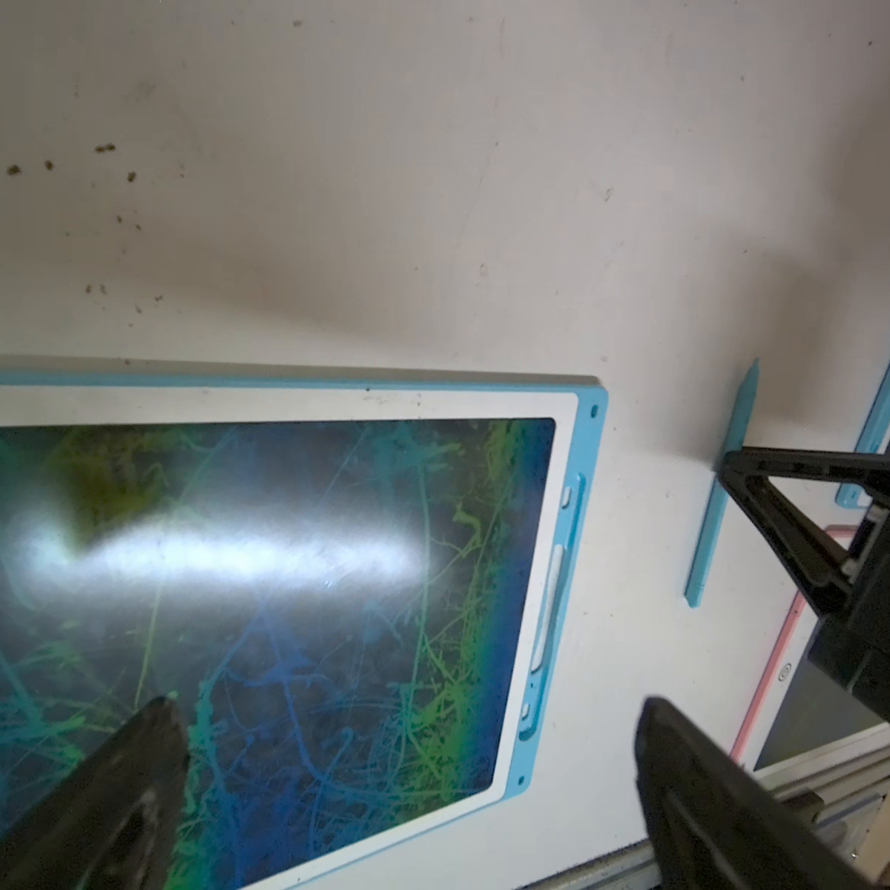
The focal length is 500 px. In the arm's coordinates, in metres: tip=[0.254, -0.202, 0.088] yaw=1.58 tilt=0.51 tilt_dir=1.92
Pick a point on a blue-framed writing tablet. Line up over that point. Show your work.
Blue-framed writing tablet: pixel (240, 540)
Spot straight below the gripper: (302, 549)
Gap right in the picture ≈ -0.018 m
Gap up in the picture ≈ 0.007 m
Picture right, in the arm's axes = (cos(yaw), sin(yaw)) = (cos(1.58), sin(1.58)) = (-0.009, 1.000)
Picture up, in the arm's axes = (-sin(yaw), cos(yaw)) = (-1.000, -0.009)
Move = gap right × picture right + gap up × picture up = -0.018 × (-0.009, 1.000) + 0.007 × (-1.000, -0.009) = (-0.007, -0.018) m
New position = tip + move = (0.254, -0.202) + (-0.007, -0.018) = (0.247, -0.220) m
Length of the move = √((-0.007)² + (-0.018)²) = 0.019 m
Lined up before moving (within 0.02 m)? 0.019 < 0.02, so yes
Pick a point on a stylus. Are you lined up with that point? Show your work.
Stylus: pixel (721, 494)
Spot straight below the gripper: (302, 549)
Gap right in the picture ≈ 0.205 m
Gap up in the picture ≈ -0.019 m, ignoring height (the point only appears above the landing spot because of the viewpoint)
Picture right, in the arm's axes = (cos(yaw), sin(yaw)) = (cos(1.58), sin(1.58)) = (-0.009, 1.000)
Picture up, in the arm's axes = (-sin(yaw), cos(yaw)) = (-1.000, -0.009)
Move = gap right × picture right + gap up × picture up = 0.205 × (-0.009, 1.000) + (-0.019) × (-1.000, -0.009) = (0.017, 0.205) m
New position = tip + move = (0.254, -0.202) + (0.017, 0.205) = (0.271, 0.003) m
Length of the move = √(0.017² + 0.205²) = 0.206 m
Lined up (within 0.02 m)? 0.206 ≥ 0.02, so no
